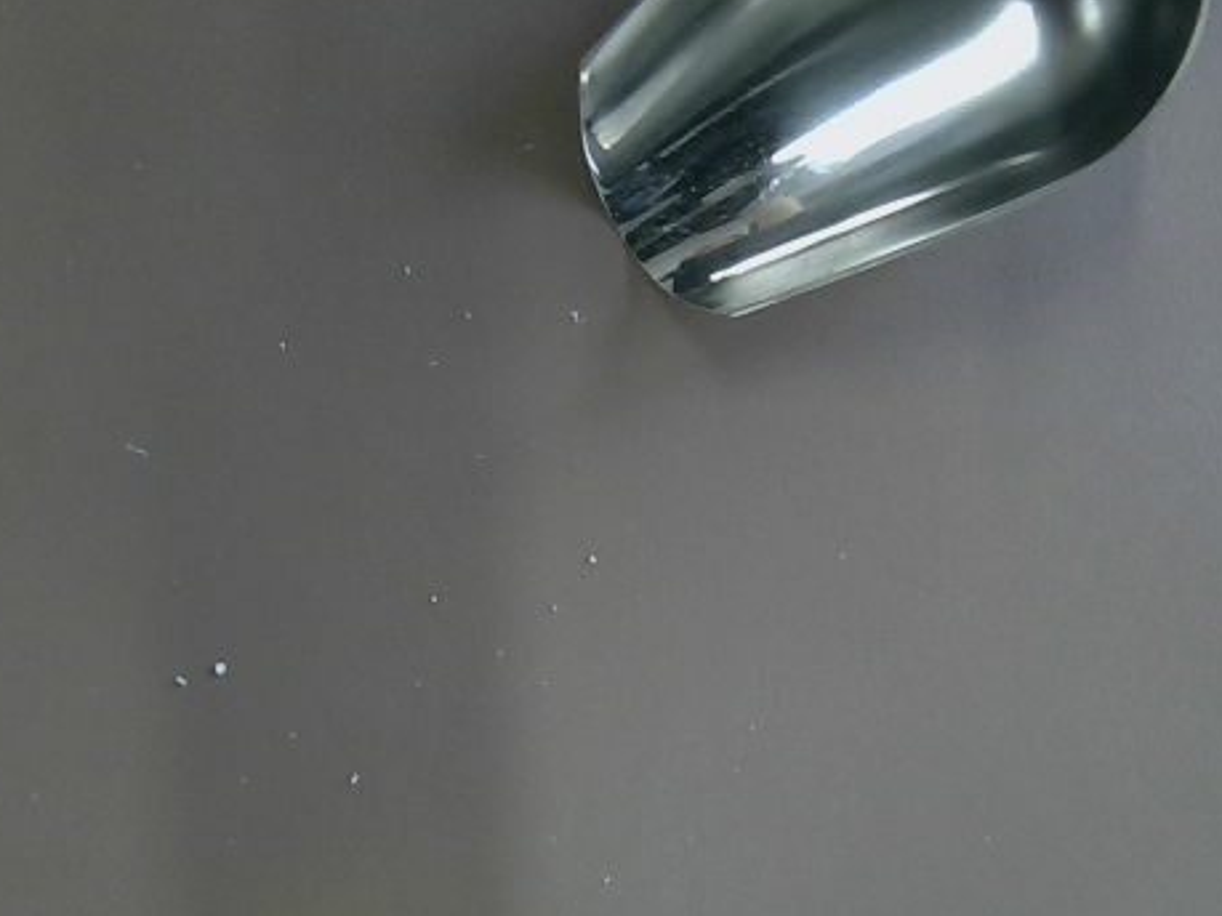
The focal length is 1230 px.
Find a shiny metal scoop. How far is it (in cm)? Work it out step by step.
Location: (847, 78)
Endpoints: (581, 106), (1151, 106)
Size in pixels = 1151 - 581 = 570 px
True size ~ 13.3 cm
Distance from the camera = focal length * true size / size in pixels = 1230 * 13.3 / 570 = 28.7 cm
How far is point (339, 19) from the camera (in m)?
0.309
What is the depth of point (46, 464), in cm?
32.2
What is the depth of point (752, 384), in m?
0.320
